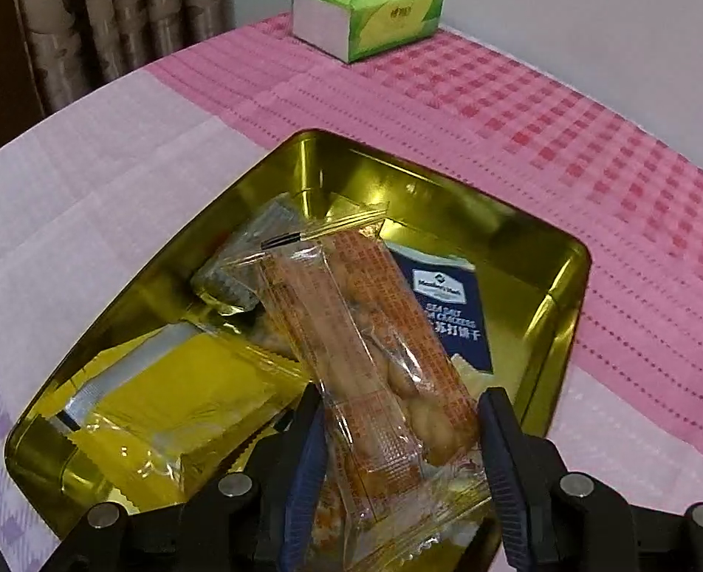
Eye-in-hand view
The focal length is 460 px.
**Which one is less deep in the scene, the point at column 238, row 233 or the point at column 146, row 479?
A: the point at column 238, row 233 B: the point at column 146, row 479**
B

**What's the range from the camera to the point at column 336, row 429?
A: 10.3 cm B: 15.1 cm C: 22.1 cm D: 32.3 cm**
A

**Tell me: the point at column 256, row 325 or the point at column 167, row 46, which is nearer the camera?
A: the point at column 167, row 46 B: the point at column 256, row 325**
B

